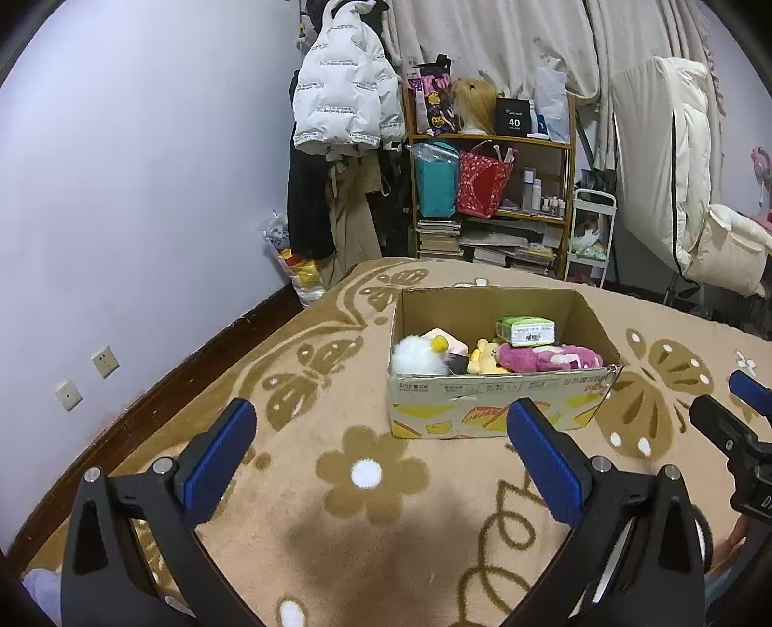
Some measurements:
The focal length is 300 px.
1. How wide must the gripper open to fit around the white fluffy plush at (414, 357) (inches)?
Around 1.8 in.
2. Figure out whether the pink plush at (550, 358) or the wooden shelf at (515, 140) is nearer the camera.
The pink plush.
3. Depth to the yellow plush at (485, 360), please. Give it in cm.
Around 32.7 cm.
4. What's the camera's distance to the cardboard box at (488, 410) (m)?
Around 0.269 m.
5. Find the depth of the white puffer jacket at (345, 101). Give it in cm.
Around 78.8 cm.
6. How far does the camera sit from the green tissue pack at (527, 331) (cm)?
Around 29.6 cm.
